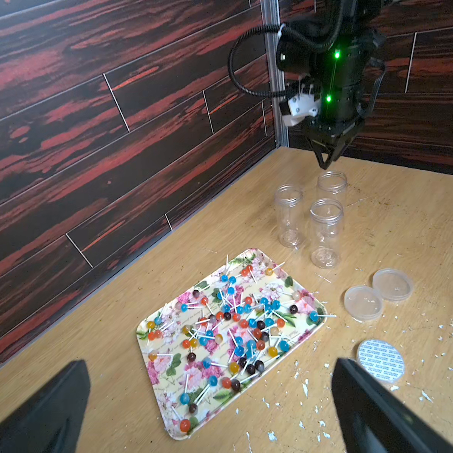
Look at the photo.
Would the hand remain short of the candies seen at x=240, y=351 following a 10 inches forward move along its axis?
No
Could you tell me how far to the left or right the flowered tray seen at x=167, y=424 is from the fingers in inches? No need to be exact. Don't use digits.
Left two inches
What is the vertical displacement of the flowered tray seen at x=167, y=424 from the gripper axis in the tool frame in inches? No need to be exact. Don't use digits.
Down twelve inches
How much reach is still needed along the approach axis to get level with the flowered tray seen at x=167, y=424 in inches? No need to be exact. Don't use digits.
Six inches
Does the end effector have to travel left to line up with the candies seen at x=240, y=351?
No
